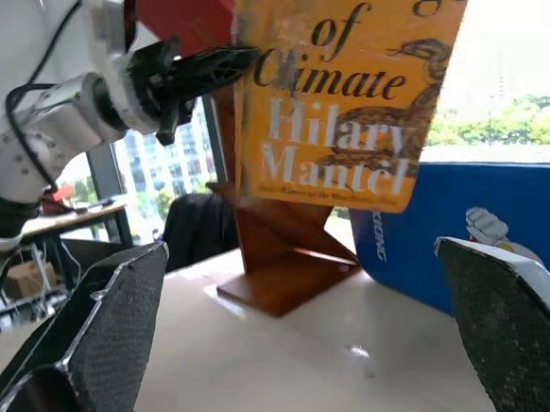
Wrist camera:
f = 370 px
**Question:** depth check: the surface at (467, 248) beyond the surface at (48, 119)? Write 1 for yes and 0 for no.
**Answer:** 0

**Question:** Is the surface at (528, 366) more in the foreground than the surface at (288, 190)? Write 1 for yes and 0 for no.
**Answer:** 1

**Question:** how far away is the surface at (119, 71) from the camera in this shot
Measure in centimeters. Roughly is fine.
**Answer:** 27 cm.

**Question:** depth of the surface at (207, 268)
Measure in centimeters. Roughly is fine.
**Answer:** 69 cm.

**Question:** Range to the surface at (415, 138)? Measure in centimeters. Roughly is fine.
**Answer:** 27 cm.

